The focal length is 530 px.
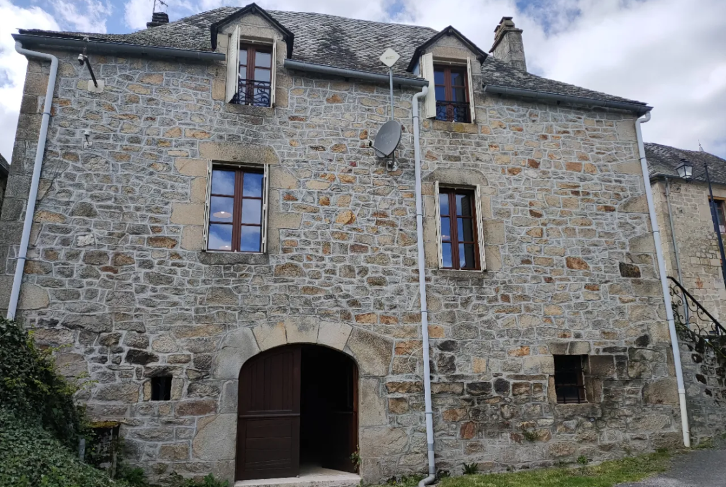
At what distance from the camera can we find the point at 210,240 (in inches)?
264

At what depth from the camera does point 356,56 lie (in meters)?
8.43

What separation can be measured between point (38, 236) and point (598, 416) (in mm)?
7494

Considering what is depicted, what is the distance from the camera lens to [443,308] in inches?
277

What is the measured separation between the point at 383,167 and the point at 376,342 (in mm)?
2429

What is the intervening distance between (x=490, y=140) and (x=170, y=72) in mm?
4641

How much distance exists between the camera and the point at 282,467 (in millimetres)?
6363

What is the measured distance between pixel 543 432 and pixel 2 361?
6.24 metres

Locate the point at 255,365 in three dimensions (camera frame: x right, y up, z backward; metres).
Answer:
(-1.33, -1.51, -6.55)

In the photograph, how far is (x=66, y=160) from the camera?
6.50m

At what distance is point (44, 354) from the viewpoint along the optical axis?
18.5ft

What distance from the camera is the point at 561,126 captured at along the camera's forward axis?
8.27 metres

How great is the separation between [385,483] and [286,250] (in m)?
3.11

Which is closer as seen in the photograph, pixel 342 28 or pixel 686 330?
pixel 686 330

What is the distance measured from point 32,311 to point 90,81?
2993mm

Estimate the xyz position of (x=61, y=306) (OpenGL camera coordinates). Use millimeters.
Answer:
(-3464, -728, -6074)

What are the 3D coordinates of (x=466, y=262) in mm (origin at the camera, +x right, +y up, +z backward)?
(1473, -264, -7488)

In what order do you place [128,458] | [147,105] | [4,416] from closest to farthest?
[4,416], [128,458], [147,105]

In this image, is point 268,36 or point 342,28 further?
point 342,28

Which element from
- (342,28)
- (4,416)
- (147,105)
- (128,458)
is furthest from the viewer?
(342,28)

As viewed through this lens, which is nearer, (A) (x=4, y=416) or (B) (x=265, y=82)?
(A) (x=4, y=416)

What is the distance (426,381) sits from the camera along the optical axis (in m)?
6.69

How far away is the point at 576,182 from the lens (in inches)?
316
